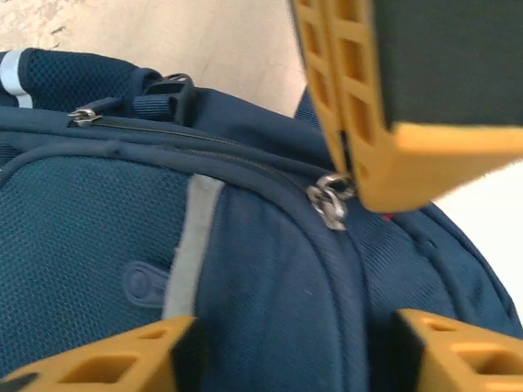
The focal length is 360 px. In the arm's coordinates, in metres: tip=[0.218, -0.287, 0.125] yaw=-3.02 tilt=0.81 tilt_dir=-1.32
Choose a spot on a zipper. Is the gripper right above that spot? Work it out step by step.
Zipper: pixel (327, 199)
Where the gripper would land: (298, 332)
Error right in the picture ~ 0.008 m
Error up in the picture ~ 0.035 m
Picture right, in the arm's axes = (cos(yaw), sin(yaw)) = (cos(-3.02), sin(-3.02)) = (-0.993, -0.121)
Picture up, in the arm's axes = (-sin(yaw), cos(yaw)) = (0.121, -0.993)
Move = error right * picture right + error up * picture up = 0.008 * (-0.993, -0.121) + 0.035 * (0.121, -0.993) = (-0.004, -0.036) m
Target = tip + move = (0.218, -0.287) + (-0.004, -0.036) = (0.214, -0.323) m
Length of the move = sqrt((-0.004)**2 + (-0.036)**2) = 0.036 m
Lined up (within 0.02 m)? 0.036 >= 0.02, so no
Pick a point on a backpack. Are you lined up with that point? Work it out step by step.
Backpack: pixel (158, 192)
Where the gripper would land: (298, 332)
Error right in the picture ~ -0.043 m
Error up in the picture ~ 0.039 m
Picture right, in the arm's axes = (cos(yaw), sin(yaw)) = (cos(-3.02), sin(-3.02)) = (-0.993, -0.121)
Picture up, in the arm's axes = (-sin(yaw), cos(yaw)) = (0.121, -0.993)
Move = error right * picture right + error up * picture up = -0.043 * (-0.993, -0.121) + 0.039 * (0.121, -0.993) = (0.047, -0.034) m
Target = tip + move = (0.218, -0.287) + (0.047, -0.034) = (0.265, -0.321) m
Length of the move = sqrt(0.047**2 + (-0.034)**2) = 0.058 m
Lined up (within 0.02 m)? 0.058 >= 0.02, so no
